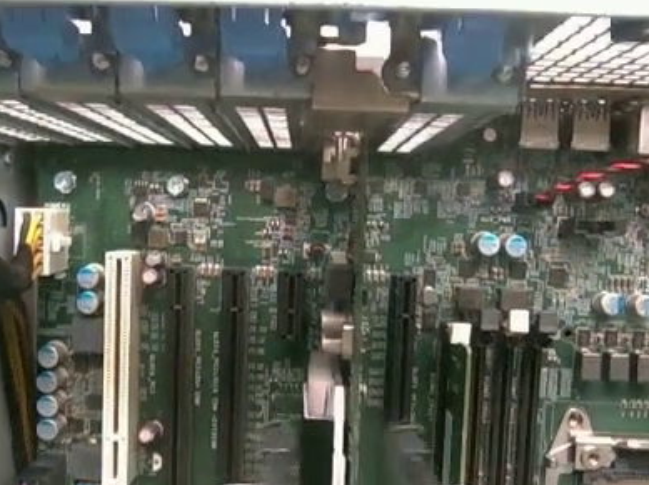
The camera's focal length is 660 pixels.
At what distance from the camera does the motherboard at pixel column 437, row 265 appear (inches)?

Roughly 9.6 inches.

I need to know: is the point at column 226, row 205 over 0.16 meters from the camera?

yes

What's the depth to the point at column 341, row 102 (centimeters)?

The camera is 13.7 centimeters from the point at column 341, row 102.

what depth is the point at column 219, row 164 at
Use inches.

Maybe 9.5 inches.

